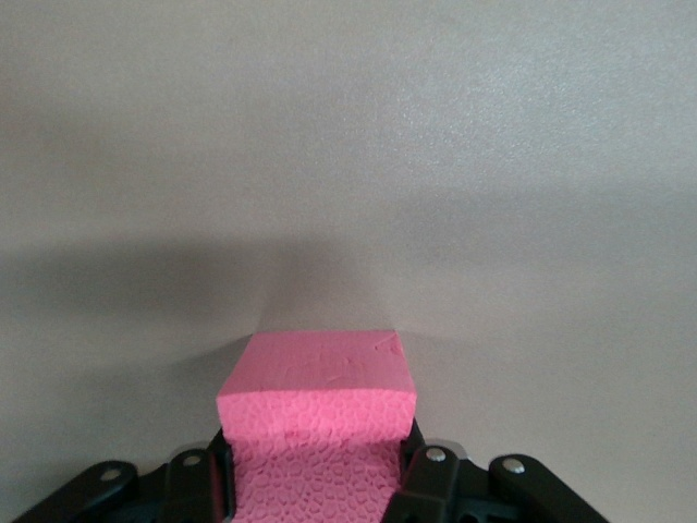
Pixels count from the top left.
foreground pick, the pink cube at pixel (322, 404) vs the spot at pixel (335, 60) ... The pink cube at pixel (322, 404)
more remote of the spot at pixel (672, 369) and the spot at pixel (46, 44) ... The spot at pixel (672, 369)
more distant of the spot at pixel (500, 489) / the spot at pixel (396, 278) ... The spot at pixel (396, 278)
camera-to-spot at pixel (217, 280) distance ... 17 cm
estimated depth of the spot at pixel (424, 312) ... 18 cm
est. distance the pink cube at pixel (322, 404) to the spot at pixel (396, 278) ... 7 cm
